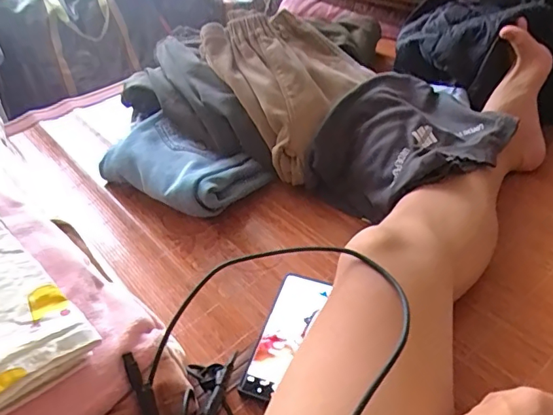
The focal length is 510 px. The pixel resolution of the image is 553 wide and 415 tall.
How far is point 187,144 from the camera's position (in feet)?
2.776

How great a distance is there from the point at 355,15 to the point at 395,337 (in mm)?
1007

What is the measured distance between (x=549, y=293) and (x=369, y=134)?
31.4 cm

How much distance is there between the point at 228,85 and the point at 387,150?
0.272 m

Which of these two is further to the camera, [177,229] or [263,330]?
[177,229]

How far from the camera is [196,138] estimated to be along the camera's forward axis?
851 mm

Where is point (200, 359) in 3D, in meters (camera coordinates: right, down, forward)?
(-0.086, 0.172, 0.574)

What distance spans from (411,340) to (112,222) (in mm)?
515

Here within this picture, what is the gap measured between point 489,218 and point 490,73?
34.8cm

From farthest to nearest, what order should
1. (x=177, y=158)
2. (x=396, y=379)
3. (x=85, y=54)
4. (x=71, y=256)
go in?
(x=85, y=54) → (x=177, y=158) → (x=71, y=256) → (x=396, y=379)

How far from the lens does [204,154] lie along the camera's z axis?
81.7 cm

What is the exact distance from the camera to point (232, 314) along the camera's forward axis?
0.614m

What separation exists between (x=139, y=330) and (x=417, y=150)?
0.437 m

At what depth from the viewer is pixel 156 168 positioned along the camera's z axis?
0.754 meters

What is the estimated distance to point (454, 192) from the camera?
0.633 meters

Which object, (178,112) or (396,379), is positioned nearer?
(396,379)

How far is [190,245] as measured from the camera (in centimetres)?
71.2

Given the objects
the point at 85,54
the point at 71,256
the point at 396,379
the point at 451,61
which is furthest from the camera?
the point at 85,54

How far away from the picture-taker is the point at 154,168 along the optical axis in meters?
0.751

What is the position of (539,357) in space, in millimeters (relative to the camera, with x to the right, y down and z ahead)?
(284, 161, 546)

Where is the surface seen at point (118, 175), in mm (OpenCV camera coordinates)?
(-255, -51, 819)

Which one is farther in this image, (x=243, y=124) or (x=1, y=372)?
(x=243, y=124)

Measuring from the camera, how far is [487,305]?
595 mm
